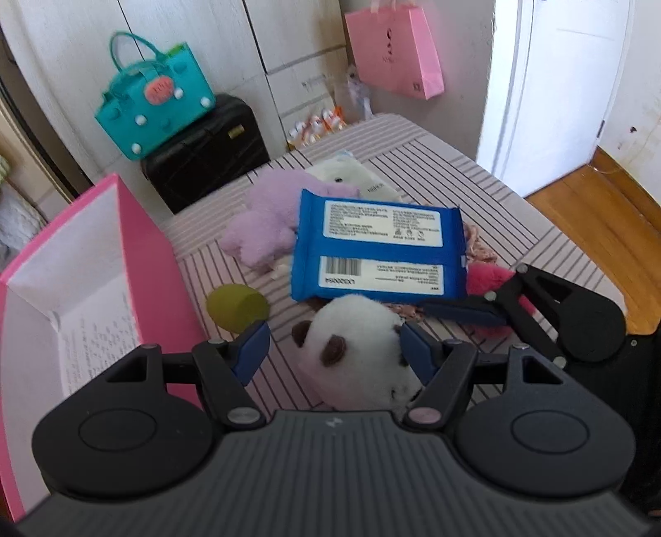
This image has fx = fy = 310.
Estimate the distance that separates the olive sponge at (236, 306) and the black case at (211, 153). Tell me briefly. Roughly 69.0 centimeters in a straight line.
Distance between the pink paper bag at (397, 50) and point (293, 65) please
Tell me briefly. ~41.9 centimeters
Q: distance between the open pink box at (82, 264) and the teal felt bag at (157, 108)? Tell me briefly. About 56.9 centimeters, straight-line.
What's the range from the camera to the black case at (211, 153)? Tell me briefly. Maybe 77.1 centimeters.
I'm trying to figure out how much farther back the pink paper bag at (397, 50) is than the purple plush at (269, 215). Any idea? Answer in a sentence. I'd say 44.5 centimeters.
